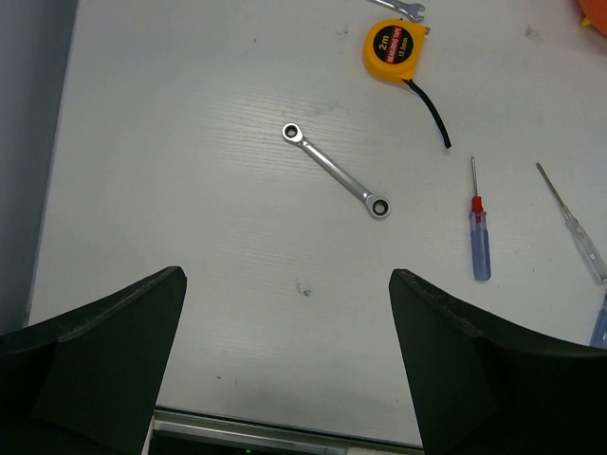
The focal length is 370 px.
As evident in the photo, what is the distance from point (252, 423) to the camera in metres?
0.376

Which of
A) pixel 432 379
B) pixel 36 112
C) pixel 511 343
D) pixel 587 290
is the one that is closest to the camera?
pixel 511 343

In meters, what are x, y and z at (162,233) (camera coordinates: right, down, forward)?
(-0.142, 0.000, 0.383)

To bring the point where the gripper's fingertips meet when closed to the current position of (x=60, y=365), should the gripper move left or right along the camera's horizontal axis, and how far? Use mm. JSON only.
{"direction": "left", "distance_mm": 43}

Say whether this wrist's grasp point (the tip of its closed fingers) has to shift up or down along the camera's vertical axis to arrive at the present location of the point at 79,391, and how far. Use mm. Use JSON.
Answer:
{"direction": "down", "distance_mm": 18}

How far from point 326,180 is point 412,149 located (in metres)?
0.093

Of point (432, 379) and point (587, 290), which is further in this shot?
point (587, 290)

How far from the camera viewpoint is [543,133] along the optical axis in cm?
37.7

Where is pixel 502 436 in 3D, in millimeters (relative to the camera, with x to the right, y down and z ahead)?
(39, 39, 70)

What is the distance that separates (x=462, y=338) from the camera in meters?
0.084

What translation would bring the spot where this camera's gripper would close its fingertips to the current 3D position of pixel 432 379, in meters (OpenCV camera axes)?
(0.043, 0.024, -0.046)

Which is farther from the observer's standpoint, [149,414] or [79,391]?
[149,414]

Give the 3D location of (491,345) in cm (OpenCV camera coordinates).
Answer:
(3.8, 2.2, 7.2)

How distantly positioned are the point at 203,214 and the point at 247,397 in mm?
192

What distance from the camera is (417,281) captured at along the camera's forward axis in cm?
12.4

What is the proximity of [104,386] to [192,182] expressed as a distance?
12.33 inches

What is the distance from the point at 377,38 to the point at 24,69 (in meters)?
0.365

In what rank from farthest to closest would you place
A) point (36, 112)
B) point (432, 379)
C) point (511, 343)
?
point (36, 112), point (432, 379), point (511, 343)

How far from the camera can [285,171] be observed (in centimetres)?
38.2

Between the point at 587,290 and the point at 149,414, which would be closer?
the point at 149,414

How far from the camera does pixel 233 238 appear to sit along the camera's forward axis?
1.250 ft

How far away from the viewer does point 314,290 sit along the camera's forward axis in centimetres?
37.8

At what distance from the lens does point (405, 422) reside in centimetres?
37.2

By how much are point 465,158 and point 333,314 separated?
209mm

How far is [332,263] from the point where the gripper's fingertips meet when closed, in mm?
232

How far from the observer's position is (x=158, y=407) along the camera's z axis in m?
0.379

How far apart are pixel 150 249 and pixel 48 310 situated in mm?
125
